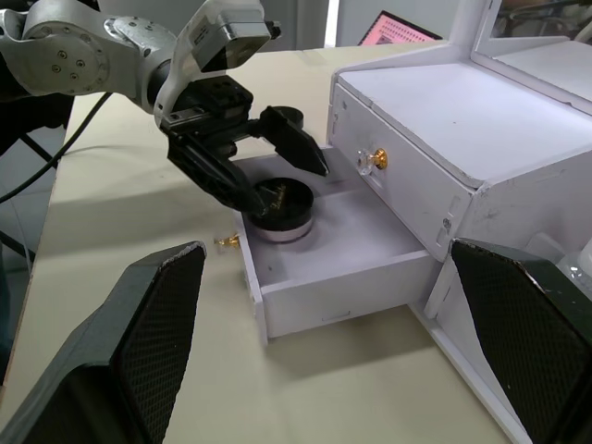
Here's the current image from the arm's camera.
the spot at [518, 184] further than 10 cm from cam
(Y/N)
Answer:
Y.
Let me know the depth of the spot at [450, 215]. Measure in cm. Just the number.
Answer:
19.1
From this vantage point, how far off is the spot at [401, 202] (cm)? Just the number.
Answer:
23.0
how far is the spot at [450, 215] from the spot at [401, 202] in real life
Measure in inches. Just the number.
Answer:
1.7
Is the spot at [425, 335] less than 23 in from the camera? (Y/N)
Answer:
Y.
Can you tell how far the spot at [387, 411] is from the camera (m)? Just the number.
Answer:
0.205
